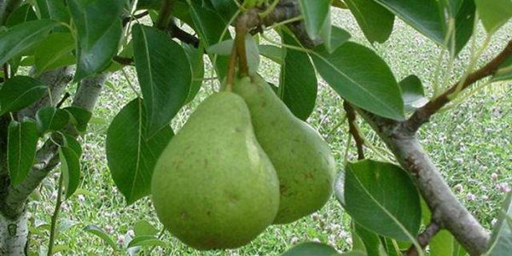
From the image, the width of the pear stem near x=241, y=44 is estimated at 0.6 centimeters.
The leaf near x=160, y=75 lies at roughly 83.3 centimeters from the camera.
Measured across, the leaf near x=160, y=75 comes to 3.6 centimeters.
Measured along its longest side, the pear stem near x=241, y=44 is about 3.6 centimeters.
